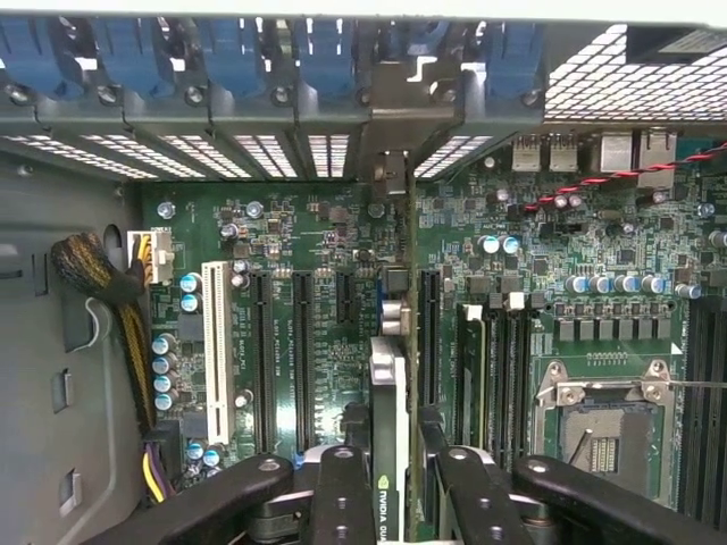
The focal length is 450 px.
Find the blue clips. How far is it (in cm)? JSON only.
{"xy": [318, 45], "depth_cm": 9.4}
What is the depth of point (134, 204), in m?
0.212
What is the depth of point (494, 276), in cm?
22.6
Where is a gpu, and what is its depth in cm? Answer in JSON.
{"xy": [389, 444], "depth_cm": 13.8}
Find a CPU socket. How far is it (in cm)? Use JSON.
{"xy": [602, 425], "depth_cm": 23.3}
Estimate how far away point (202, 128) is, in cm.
11.4
